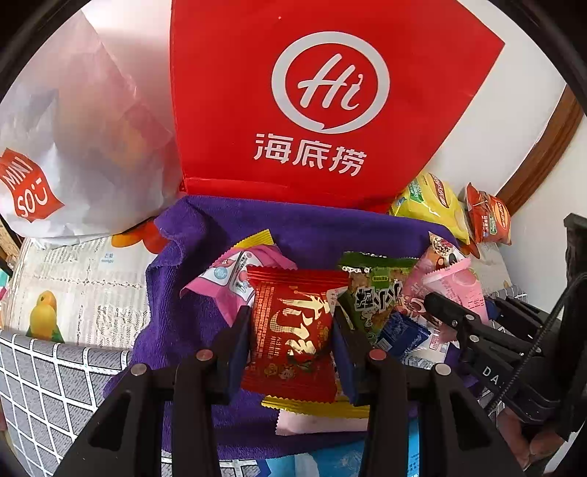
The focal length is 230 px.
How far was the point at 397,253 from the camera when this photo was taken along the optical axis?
9.65 inches

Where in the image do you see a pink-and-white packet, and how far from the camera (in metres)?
(227, 279), 0.126 metres

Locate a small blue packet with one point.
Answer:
(401, 331)

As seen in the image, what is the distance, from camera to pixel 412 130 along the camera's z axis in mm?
147

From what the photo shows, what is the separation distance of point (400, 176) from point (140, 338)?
266 mm

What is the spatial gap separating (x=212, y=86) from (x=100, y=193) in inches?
4.98

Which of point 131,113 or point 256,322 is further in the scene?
point 131,113

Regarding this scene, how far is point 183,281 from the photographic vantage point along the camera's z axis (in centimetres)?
16.1

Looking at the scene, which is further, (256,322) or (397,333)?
(397,333)

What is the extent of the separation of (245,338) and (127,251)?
0.180 metres

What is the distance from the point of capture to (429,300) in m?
0.154

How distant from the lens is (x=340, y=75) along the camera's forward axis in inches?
4.49

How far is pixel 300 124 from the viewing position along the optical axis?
0.151 metres

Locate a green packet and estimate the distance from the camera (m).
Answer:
[374,297], 0.145 m

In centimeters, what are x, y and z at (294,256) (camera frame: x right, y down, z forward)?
(0.5, 0.1, 22.2)

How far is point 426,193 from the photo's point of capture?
268 mm

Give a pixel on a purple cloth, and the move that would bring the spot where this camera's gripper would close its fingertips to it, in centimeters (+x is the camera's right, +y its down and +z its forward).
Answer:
[227, 228], offset (-6.0, -6.1, 8.2)

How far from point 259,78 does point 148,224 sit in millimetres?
184

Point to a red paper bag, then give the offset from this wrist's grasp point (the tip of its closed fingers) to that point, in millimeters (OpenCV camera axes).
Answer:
(322, 102), offset (24, -144, 4)

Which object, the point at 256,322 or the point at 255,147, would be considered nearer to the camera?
the point at 256,322

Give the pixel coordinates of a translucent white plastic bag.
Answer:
(73,139)

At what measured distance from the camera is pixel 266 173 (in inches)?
7.54

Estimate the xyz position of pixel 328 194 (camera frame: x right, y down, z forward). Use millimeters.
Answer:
(38, -60, 214)
